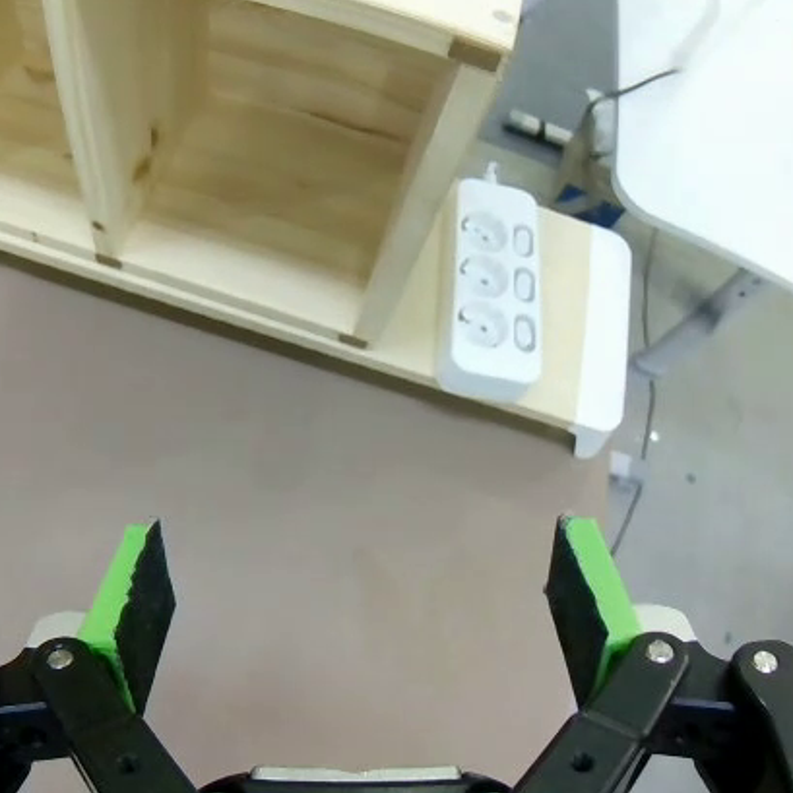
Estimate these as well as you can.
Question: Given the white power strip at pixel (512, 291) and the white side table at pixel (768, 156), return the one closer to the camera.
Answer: The white power strip.

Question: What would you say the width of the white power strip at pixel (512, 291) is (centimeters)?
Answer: 7.1 cm.

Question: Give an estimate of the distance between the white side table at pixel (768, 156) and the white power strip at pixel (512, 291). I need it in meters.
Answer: 0.603 m.

